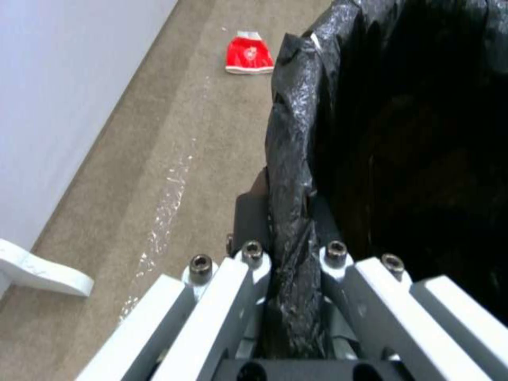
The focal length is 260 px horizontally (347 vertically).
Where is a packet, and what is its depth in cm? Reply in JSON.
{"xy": [248, 54], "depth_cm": 87.2}
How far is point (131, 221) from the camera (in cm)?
58.8
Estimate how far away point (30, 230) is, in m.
0.508
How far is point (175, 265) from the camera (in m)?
0.550
